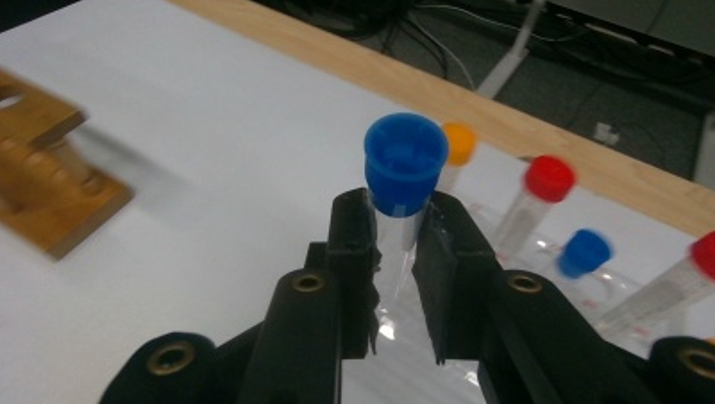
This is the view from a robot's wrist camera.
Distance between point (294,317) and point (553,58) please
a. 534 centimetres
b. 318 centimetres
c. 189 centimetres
c.
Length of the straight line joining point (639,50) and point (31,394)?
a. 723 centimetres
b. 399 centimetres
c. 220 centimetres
c.
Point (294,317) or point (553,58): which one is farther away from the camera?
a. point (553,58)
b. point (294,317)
a.
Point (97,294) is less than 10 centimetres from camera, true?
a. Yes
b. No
b.
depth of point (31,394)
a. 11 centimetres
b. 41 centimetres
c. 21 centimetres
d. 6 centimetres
c.
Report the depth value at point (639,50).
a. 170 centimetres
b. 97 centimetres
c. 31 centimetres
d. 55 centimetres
a.
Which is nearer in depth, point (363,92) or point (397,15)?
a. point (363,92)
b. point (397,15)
a.
